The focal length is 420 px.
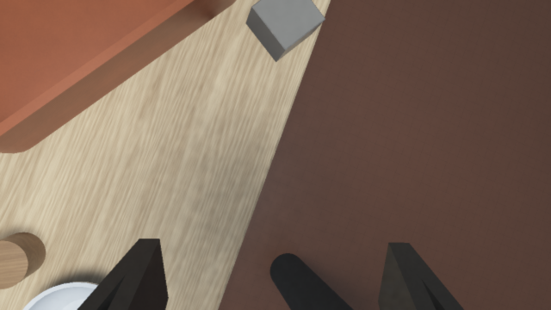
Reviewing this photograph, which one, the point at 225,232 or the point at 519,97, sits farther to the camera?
the point at 519,97

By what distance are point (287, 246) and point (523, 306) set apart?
720mm

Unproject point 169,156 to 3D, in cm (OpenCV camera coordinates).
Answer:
(-8.6, 0.1, 34.2)

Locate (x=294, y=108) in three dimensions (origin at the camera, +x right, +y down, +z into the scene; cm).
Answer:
(5.0, -12.0, 109.6)

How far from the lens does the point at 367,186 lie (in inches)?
44.45

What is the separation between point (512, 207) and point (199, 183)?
3.755 feet

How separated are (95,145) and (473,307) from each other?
1.18 m

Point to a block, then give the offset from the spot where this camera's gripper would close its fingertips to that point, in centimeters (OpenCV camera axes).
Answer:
(283,24), offset (0.7, -12.5, 22.4)

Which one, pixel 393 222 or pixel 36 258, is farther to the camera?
pixel 393 222

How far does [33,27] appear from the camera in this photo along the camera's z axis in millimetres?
322

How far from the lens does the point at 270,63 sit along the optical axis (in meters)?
0.36

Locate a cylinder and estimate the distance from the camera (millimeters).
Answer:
(20, 257), 289 millimeters

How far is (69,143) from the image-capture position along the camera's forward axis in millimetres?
329

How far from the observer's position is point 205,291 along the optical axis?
0.35 m

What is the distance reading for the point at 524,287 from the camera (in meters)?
1.21

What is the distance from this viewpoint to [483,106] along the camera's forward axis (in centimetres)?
119.6

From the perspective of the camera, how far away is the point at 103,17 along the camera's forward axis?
332mm

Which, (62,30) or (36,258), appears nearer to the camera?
(36,258)

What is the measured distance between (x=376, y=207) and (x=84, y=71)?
0.97 meters
